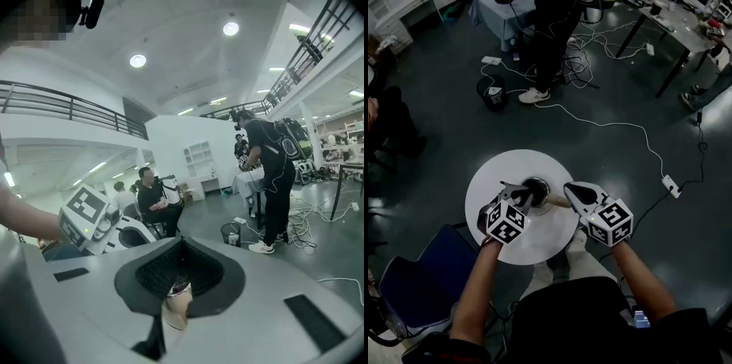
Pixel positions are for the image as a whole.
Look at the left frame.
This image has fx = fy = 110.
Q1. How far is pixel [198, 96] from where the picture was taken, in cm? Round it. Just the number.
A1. 600

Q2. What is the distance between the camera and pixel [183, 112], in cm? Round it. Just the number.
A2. 719

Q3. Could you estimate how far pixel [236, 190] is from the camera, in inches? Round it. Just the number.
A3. 73

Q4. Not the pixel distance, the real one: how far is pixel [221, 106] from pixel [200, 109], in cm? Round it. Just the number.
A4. 173

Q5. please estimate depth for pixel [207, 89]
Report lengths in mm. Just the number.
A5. 5485

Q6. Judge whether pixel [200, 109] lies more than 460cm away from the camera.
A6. yes

